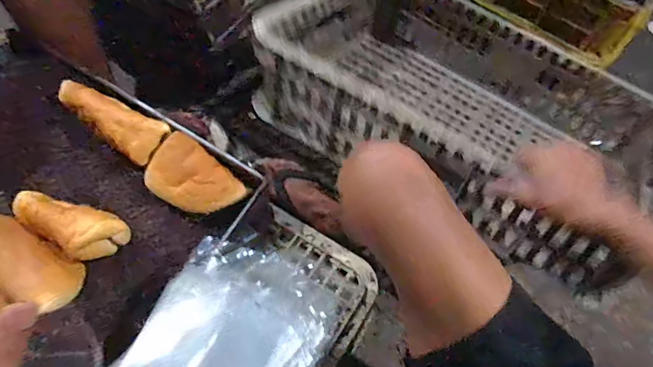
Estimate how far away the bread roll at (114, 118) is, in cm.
55.3
